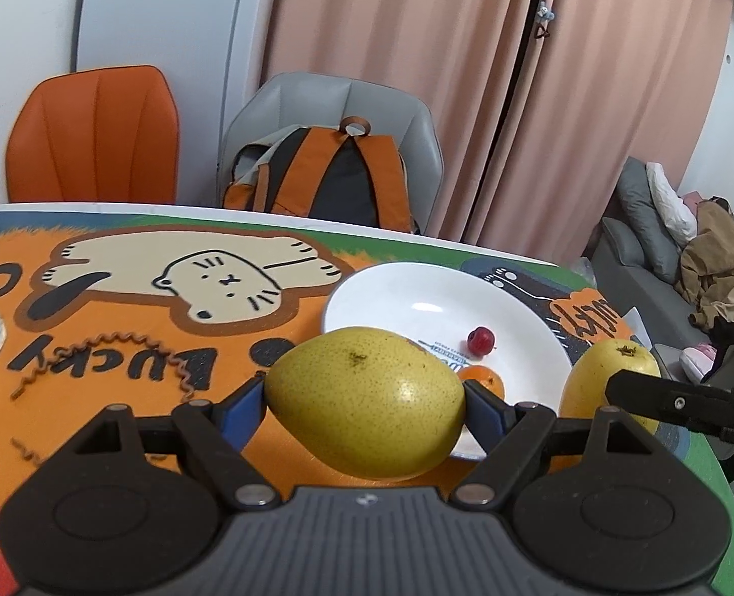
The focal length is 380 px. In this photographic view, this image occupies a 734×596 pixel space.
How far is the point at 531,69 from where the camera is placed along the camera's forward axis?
123.8 cm

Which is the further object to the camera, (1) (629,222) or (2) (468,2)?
(1) (629,222)

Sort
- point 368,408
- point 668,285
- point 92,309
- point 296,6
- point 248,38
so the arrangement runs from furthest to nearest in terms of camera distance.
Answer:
point 668,285 > point 296,6 > point 248,38 > point 92,309 > point 368,408

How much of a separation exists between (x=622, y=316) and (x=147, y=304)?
1.948m

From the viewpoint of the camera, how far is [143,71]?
69.6cm

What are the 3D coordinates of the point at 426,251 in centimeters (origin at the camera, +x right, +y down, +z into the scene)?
(7.5, -5.8, 46.5)

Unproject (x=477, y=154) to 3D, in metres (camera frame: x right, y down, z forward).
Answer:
(0.472, -0.609, 1.469)

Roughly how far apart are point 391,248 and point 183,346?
0.899ft

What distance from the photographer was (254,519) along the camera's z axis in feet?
0.164

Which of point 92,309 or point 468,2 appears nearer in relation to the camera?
point 92,309

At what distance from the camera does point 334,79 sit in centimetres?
77.1

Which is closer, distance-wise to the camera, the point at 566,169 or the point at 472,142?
the point at 472,142

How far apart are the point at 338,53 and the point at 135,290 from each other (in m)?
1.290

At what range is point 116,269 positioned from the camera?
0.309 m

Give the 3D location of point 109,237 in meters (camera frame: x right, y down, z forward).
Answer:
(-0.290, -0.068, 0.347)

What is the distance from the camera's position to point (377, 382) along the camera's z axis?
12.6 centimetres

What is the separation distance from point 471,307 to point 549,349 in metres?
0.084

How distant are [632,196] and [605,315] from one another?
1.755 metres

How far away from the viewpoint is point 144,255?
1.099ft

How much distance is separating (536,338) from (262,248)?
0.291 metres

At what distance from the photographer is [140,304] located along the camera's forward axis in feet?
0.924

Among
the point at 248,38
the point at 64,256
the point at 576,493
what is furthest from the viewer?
the point at 248,38

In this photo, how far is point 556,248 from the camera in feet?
6.115
